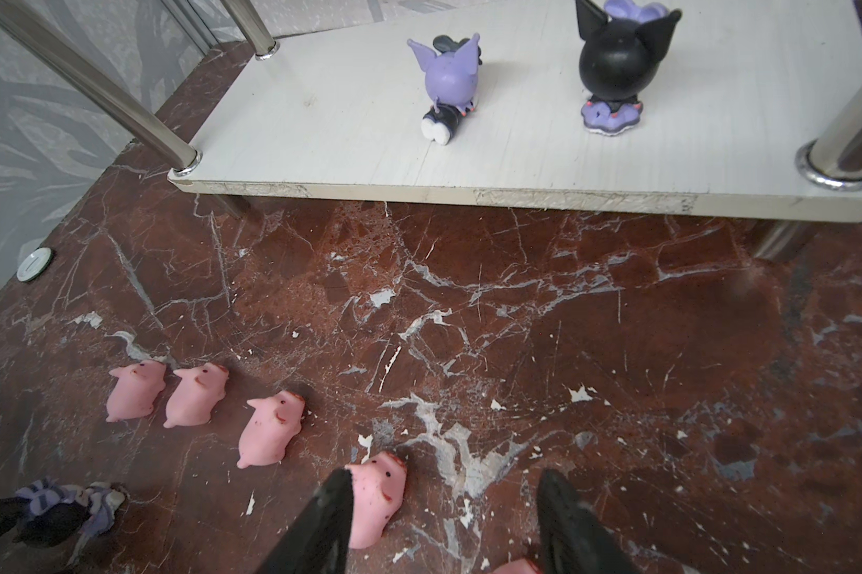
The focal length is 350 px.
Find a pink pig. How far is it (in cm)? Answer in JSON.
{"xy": [273, 426], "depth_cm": 23.1}
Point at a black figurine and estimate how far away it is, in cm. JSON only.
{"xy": [626, 31], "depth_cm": 16.5}
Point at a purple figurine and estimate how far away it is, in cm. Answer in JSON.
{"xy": [451, 68], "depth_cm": 22.5}
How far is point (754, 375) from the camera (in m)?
0.190
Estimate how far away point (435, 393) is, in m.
0.235
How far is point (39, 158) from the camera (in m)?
0.526
